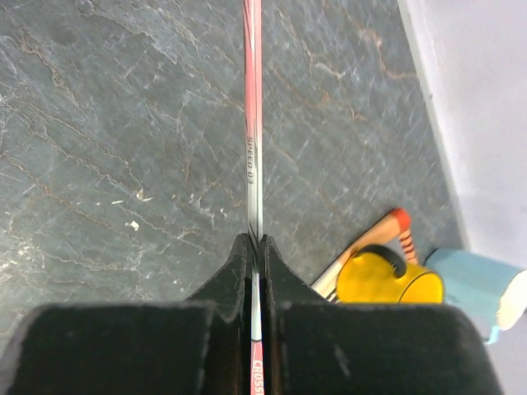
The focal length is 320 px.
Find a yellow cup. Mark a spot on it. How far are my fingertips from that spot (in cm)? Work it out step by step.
Where the fingertips would meet: at (257, 243), depth ≈ 14.9 cm
Yellow cup: at (375, 276), depth ≈ 34.2 cm
Ahead = object depth − fingertip depth = 34.2 − 14.9 = 19.3 cm
Right of the fingertips ≈ 12.3 cm
Down from the fingertips ≈ 6.2 cm
Total distance = √(ahead² + right² + down²) = √(19.3² + 12.3² + 6.2²) = 23.7 cm
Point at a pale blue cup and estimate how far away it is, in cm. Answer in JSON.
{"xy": [486, 287], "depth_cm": 40.2}
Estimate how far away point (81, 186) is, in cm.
22.9
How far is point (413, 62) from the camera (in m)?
0.376
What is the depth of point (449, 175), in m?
0.470
